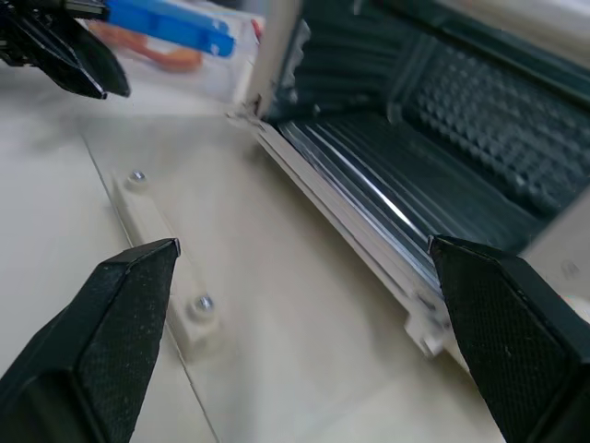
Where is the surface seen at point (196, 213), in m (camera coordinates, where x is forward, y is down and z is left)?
(0.275, -0.005, 0.070)

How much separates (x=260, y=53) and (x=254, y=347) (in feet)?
0.788

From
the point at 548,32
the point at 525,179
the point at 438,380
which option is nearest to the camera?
the point at 548,32

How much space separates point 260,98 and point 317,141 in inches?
2.60

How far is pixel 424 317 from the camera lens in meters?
0.225

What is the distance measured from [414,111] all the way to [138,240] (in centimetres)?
34.3

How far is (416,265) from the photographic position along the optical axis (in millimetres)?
236

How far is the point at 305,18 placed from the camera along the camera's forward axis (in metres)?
0.296

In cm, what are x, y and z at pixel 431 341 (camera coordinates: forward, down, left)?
(22.1, 7.4, -8.7)

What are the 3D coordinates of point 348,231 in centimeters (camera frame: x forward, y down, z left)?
(26.6, 0.8, -4.4)

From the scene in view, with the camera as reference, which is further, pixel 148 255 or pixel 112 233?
pixel 112 233

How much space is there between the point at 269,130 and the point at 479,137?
22.9 centimetres

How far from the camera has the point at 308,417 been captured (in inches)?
7.31

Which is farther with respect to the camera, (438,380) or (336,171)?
(336,171)

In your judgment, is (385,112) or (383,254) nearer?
(383,254)

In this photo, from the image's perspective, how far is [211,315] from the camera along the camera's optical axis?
20.8cm

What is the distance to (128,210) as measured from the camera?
243 mm

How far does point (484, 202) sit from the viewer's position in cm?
34.8

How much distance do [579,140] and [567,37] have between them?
19.6 cm

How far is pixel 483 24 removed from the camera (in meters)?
0.200

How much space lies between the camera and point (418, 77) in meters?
0.410

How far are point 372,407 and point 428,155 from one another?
0.923ft

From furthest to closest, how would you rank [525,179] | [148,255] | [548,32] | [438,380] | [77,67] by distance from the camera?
[525,179] → [77,67] → [438,380] → [548,32] → [148,255]
